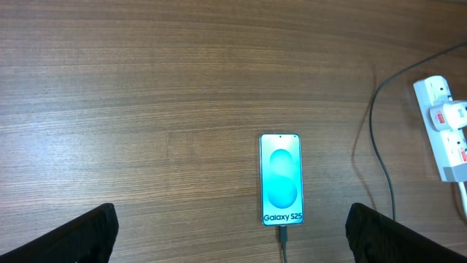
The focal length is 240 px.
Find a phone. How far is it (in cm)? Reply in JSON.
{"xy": [279, 145], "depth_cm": 39.2}
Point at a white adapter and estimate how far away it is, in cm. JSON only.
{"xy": [443, 112], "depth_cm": 42.3}
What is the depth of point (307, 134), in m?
0.42
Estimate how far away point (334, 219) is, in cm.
40.2
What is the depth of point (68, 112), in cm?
34.2
